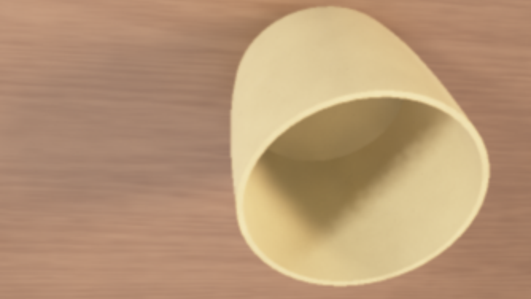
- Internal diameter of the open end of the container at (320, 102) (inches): 2.9
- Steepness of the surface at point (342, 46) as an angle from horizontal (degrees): 88
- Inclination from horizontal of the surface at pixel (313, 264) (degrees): 90
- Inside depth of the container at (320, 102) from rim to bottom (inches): 2.4
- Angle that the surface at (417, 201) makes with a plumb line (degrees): 2
